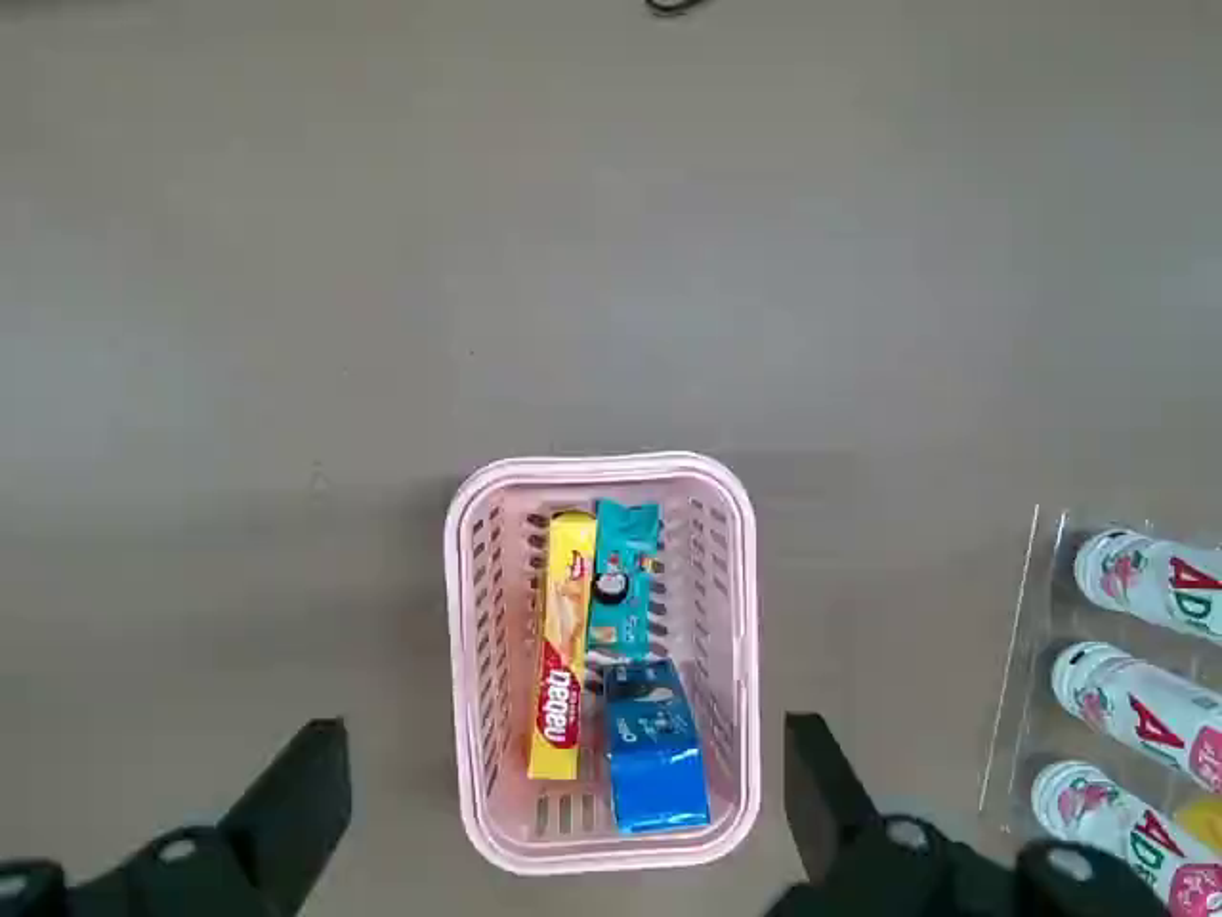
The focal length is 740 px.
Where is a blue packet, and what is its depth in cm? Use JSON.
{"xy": [657, 747], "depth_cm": 46.7}
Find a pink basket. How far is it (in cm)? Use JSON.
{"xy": [470, 669], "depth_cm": 48.5}
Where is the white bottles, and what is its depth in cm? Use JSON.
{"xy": [1142, 711], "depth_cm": 53.7}
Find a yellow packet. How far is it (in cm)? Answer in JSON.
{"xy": [564, 650], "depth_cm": 53.2}
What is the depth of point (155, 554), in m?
0.61
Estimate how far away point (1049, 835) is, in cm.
66.0
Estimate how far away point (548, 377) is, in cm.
61.3
